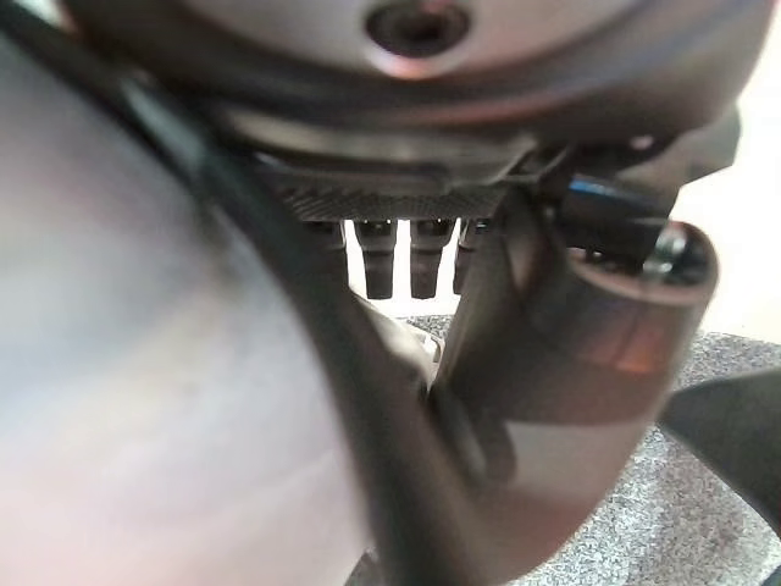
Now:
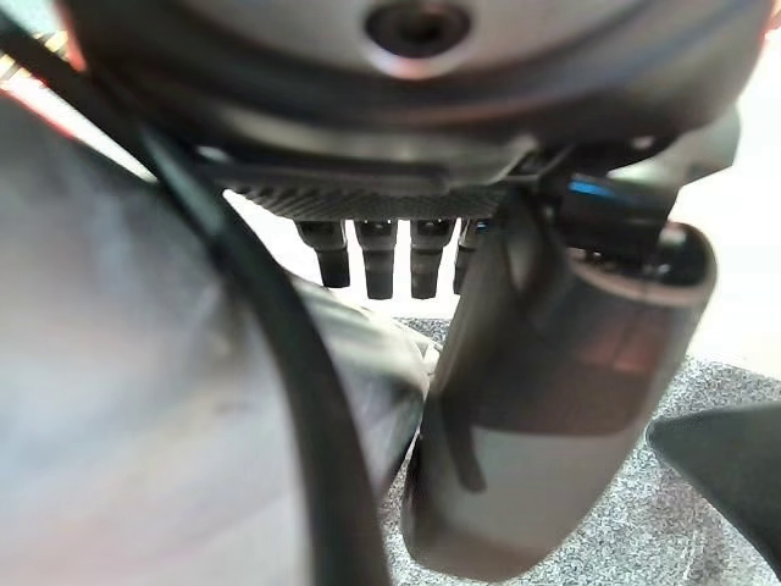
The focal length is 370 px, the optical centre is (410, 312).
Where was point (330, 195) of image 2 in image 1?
on the gripper
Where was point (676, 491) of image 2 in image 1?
[684, 463]
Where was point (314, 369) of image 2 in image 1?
moved
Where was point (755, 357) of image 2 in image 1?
[753, 323]
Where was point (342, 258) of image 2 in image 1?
on the gripper
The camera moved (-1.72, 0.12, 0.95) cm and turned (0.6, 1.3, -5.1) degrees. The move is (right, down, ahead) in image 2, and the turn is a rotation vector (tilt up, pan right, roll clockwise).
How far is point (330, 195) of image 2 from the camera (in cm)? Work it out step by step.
In image 1: it moves with the camera, so can't triangulate
Depth by eye ≈ 7.5 cm
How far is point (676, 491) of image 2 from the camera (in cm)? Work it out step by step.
In image 1: (684, 463)
Lens distortion: small
With the camera's turn undone = (684, 463) rotated by (-0.6, -1.3, 5.1) degrees = (658, 488)
Parallax in x = 658 - 676 = -18 px
Pixels from centre = 658 - 410 = 248 px
Depth = (focal length · move right - pixels from centre · move ahead) / parallax = (370 · (-1.72) - 248 · 0.95) / (-18) = (-636.4 - 235.6) / (-18) = -872 / (-18) = 48.4 cm
